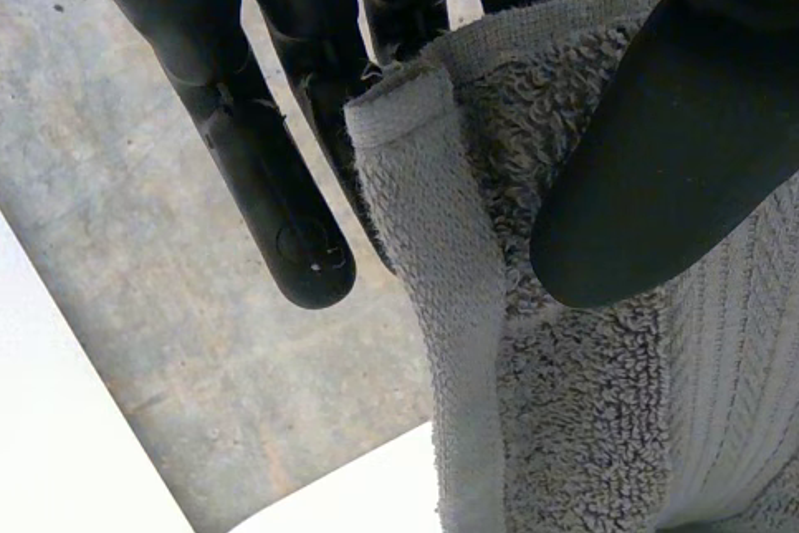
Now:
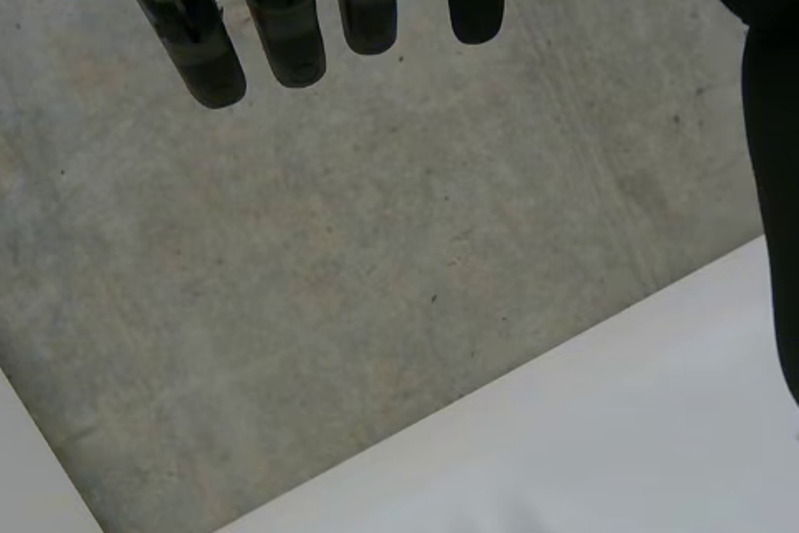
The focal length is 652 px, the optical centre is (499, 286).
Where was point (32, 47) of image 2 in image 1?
[98, 17]
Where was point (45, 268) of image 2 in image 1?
[114, 238]
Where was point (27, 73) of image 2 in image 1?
[94, 44]
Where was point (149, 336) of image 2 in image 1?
[214, 305]
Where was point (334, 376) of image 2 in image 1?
[396, 346]
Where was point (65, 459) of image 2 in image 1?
[136, 425]
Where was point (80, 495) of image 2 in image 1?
[151, 461]
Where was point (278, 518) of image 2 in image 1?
[342, 488]
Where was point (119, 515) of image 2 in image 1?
[188, 482]
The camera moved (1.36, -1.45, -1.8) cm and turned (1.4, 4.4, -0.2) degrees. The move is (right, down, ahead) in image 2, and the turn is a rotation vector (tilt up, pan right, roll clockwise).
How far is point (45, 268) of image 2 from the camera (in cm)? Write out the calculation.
Same point in image 1: (114, 238)
Lens distortion: small
With the camera's turn undone = (114, 238) rotated by (-1.4, -4.4, 0.2) degrees = (44, 250)
Shift in y = 250 − 268 = -18 px
Pixels from centre = 250 − 286 = -36 px
Depth = (focal length × move down − pixels from centre × move ahead) / shift = (652 × (-1.45) − (-36) × (-1.8)) / (-18) = (-945.4 − 64.8) / (-18) = -1010.2 / (-18) = 56.1 cm
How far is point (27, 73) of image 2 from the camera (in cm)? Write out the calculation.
Same point in image 1: (94, 44)
Lens distortion: small
With the camera's turn undone = (94, 44) rotated by (-1.4, -4.4, 0.2) degrees = (26, 48)
Shift in y = 48 − 73 = -25 px
Pixels from centre = 48 − 286 = -238 px
Depth = (focal length × move down − pixels from centre × move ahead) / shift = (652 × (-1.45) − (-238) × (-1.8)) / (-25) = (-945.4 − 428.4) / (-25) = -1373.8 / (-25) = 55.0 cm
